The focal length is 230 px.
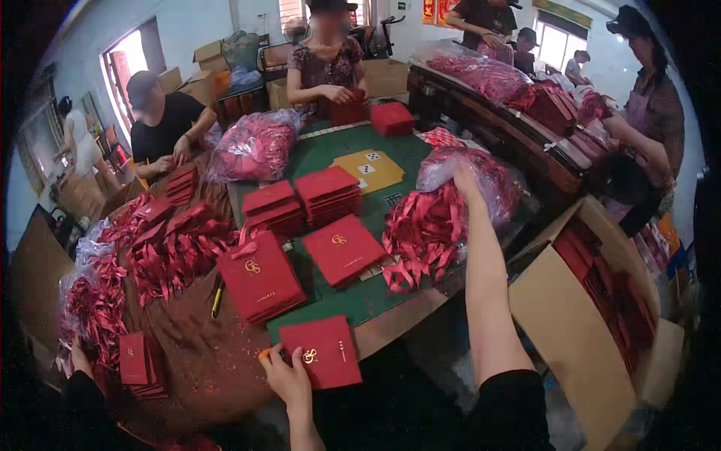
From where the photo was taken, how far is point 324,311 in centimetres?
45.4

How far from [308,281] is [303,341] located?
0.454 ft

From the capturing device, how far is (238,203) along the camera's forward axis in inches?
25.66

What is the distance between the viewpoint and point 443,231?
0.53 meters

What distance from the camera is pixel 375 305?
1.520 ft

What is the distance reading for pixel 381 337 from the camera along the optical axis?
44.2 cm

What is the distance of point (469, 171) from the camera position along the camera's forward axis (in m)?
0.51

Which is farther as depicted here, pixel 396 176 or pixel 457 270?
pixel 396 176

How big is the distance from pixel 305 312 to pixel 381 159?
1.889ft

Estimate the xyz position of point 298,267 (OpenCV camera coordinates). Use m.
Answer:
(-0.145, 0.096, 0.524)

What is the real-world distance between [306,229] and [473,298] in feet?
1.33

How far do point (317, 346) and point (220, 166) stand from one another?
646 millimetres

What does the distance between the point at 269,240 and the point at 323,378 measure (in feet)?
0.97

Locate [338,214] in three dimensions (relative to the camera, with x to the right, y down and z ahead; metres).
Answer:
(-0.053, -0.030, 0.574)

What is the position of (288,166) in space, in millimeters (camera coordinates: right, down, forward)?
(-237, -197, 720)

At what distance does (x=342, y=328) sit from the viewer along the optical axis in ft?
1.36

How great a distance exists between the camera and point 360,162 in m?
0.78

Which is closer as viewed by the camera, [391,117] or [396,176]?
[396,176]

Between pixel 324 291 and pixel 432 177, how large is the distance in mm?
419

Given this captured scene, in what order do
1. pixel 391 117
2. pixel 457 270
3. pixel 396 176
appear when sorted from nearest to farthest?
1. pixel 457 270
2. pixel 396 176
3. pixel 391 117

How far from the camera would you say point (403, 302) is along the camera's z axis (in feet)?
1.54

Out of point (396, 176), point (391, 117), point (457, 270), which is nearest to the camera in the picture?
point (457, 270)
